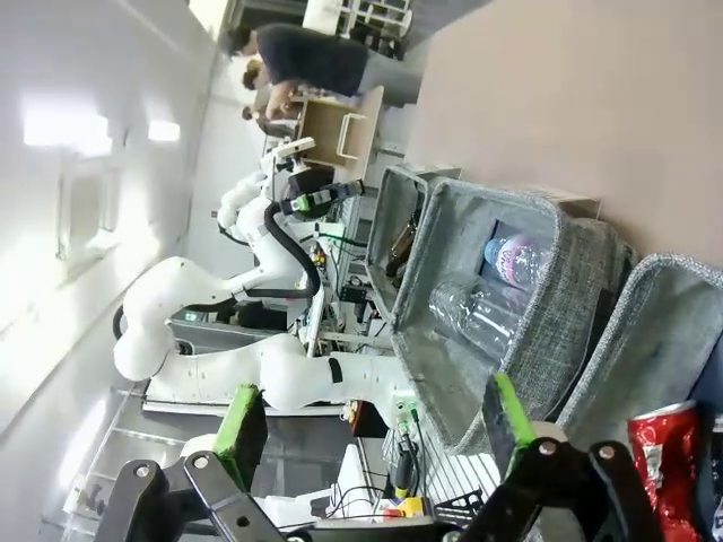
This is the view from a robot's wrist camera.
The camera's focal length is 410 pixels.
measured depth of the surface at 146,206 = 3.746 meters
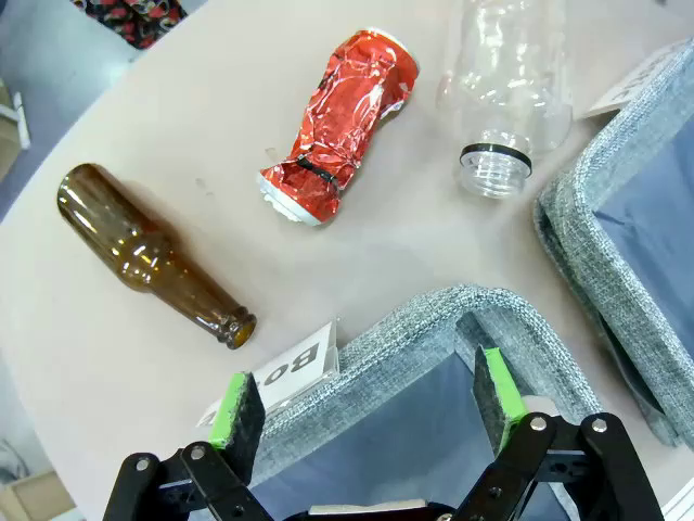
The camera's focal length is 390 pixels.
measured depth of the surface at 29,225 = 0.308 meters
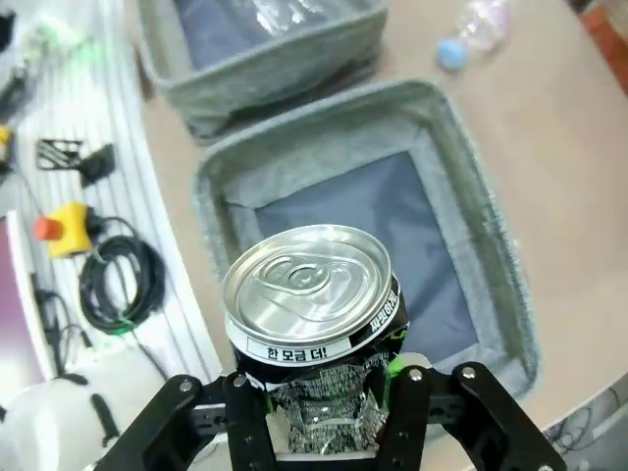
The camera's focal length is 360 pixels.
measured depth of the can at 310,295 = 0.105 meters
